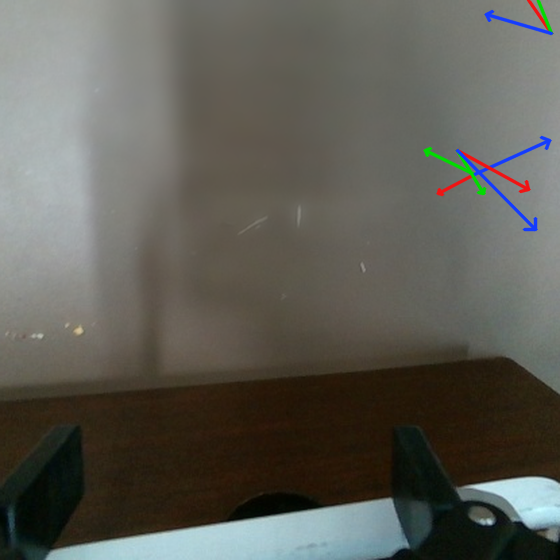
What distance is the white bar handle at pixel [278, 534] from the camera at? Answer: 148mm or so.
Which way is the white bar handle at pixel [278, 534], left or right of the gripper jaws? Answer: Right!
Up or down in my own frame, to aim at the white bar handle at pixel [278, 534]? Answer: Nudge it down.
